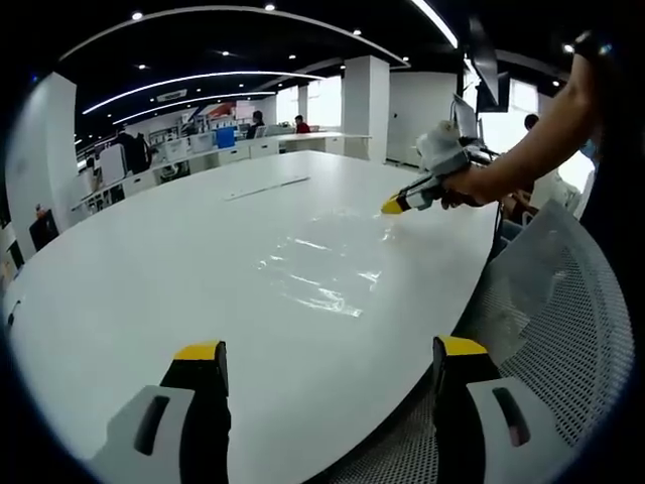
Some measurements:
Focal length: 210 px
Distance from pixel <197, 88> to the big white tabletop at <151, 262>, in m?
6.955
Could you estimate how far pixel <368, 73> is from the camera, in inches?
129.6
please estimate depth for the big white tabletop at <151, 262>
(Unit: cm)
29.4
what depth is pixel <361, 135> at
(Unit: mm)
3761
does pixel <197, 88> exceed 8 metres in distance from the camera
no
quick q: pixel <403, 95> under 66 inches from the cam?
no
